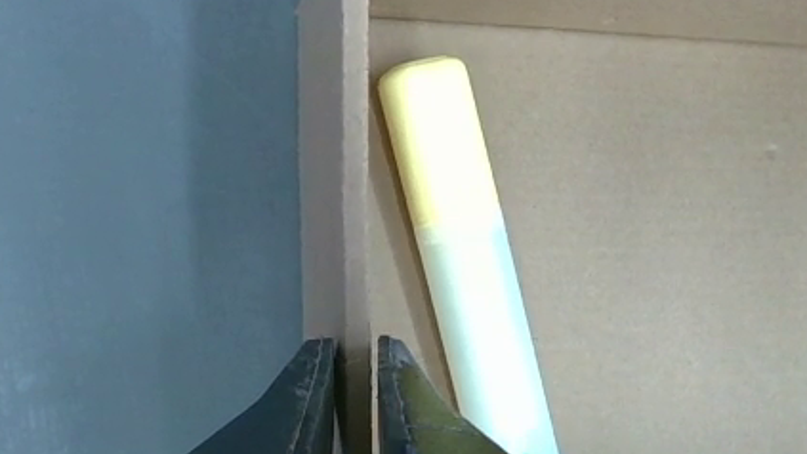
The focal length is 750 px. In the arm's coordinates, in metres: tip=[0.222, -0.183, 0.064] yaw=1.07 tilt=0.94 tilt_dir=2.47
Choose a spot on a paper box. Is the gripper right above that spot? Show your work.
Paper box: at (703, 42)
Spot straight below the gripper: (353, 358)
Gap right in the image ≈ 0.117 m
Gap up in the image ≈ 0.088 m
Image right, in the arm's axes = (cos(yaw), sin(yaw)) = (cos(1.07), sin(1.07)) = (0.480, 0.877)
Image up, in the arm's axes = (-sin(yaw), cos(yaw)) = (-0.877, 0.480)
Move = gap right × image right + gap up × image up = 0.117 × (0.480, 0.877) + 0.088 × (-0.877, 0.480) = (-0.021, 0.145) m
Target = tip + move = (0.222, -0.183) + (-0.021, 0.145) = (0.201, -0.038) m
Distance to move = √((-0.021)² + 0.145²) = 0.147 m
Lined up (within 0.02 m)? 0.147 ≥ 0.02, so no
